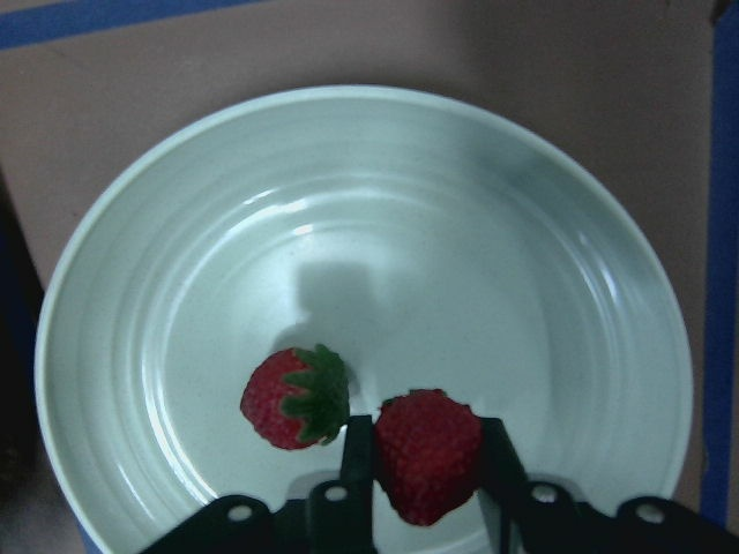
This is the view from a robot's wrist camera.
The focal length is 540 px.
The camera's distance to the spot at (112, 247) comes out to 15.8 centimeters.
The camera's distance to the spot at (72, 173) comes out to 17.2 centimeters.
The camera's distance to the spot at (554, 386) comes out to 17.9 centimeters.
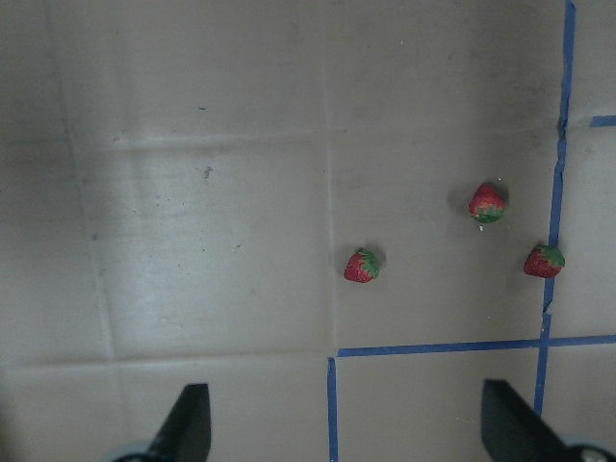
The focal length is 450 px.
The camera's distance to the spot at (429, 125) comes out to 43.7 centimeters.
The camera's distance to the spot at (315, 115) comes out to 43.3 centimeters.
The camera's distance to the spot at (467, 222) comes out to 46.2 centimeters.
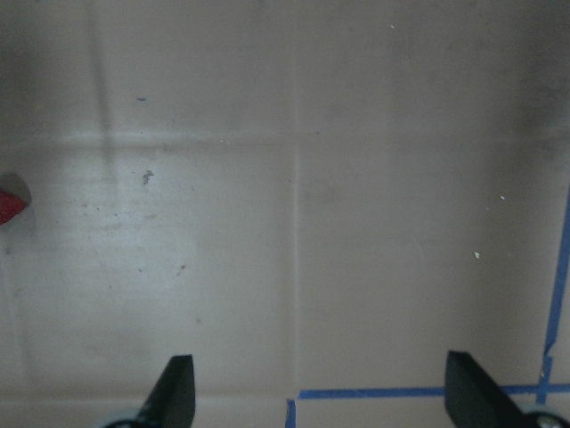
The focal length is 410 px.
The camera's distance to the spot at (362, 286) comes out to 36.3 centimeters.
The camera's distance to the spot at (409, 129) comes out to 33.1 centimeters.
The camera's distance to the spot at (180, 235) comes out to 35.0 centimeters.
